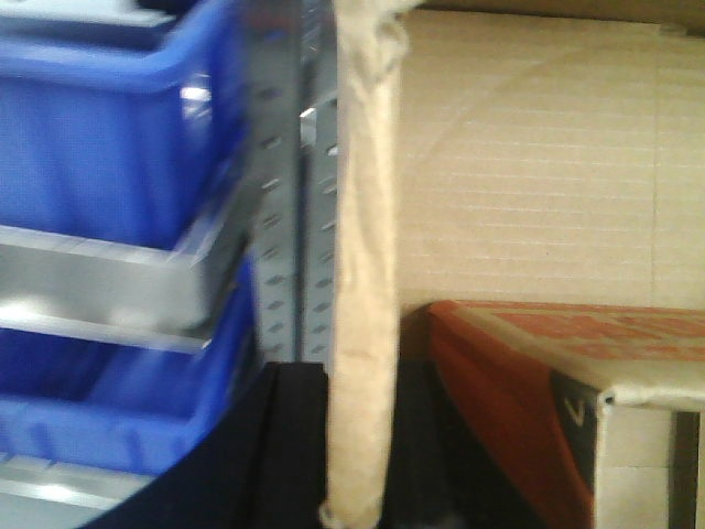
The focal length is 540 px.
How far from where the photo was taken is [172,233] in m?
0.419

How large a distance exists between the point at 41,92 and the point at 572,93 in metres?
0.309

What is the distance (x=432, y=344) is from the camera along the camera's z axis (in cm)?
25.6

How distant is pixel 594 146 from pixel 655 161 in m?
0.032

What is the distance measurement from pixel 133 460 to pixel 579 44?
0.777m

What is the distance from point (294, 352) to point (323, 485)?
701 millimetres

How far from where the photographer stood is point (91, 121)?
1.162 ft

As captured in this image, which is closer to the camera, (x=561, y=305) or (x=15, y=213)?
(x=561, y=305)

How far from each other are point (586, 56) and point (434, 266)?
12.4cm

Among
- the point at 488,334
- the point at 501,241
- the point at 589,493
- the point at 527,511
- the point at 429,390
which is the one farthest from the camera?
the point at 501,241

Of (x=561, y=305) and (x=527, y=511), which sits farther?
(x=561, y=305)

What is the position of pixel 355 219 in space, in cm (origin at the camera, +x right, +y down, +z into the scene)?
(0.2, -0.3, 7.7)

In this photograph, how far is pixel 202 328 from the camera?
1.481 feet

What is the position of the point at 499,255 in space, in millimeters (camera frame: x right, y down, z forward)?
(78, 7, 267)

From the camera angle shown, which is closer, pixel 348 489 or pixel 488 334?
pixel 348 489

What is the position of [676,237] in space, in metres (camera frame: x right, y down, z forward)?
(0.167, -0.002, 0.271)

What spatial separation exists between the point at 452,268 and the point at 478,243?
18 mm

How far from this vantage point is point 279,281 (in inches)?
25.97

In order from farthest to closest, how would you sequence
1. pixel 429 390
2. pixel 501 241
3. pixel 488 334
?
pixel 501 241
pixel 488 334
pixel 429 390

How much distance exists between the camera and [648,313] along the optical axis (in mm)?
241

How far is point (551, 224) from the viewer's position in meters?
0.268

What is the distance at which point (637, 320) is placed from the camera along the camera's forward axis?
0.731ft

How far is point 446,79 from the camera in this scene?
0.857 feet
